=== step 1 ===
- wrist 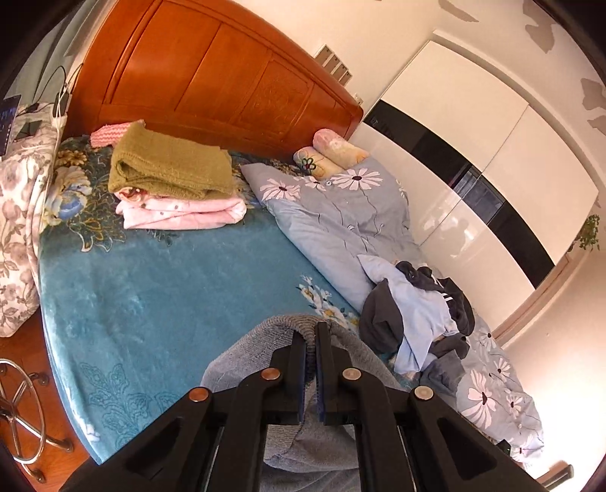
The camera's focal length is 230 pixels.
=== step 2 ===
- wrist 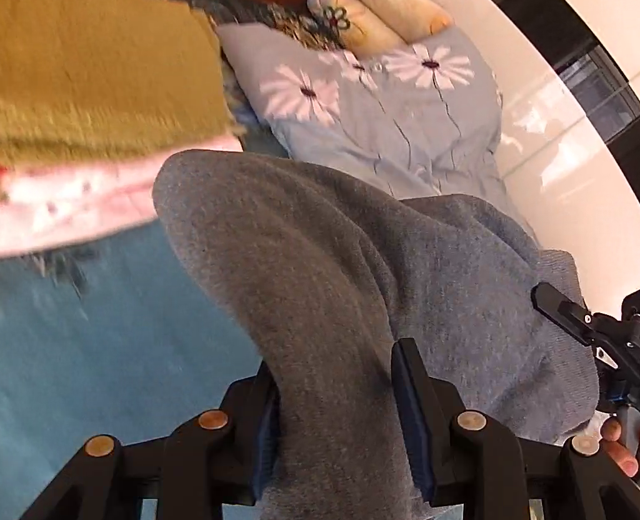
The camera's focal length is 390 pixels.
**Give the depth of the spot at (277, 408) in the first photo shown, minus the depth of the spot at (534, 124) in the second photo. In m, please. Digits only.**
-1.41

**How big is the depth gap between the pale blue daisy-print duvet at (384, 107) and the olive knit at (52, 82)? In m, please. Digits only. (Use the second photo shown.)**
0.51

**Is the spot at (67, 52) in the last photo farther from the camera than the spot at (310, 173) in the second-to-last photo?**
No

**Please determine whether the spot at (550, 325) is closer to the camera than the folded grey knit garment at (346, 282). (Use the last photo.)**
No

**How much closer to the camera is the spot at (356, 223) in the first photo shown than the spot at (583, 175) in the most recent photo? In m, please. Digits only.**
0.60

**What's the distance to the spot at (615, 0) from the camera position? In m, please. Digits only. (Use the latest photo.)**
1.02

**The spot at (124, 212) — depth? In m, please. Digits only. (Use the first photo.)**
0.32

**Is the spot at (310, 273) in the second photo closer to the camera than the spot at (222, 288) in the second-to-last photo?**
Yes

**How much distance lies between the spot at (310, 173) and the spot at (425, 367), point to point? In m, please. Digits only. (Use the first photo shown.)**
1.13

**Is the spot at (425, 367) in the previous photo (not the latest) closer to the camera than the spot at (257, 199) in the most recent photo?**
No

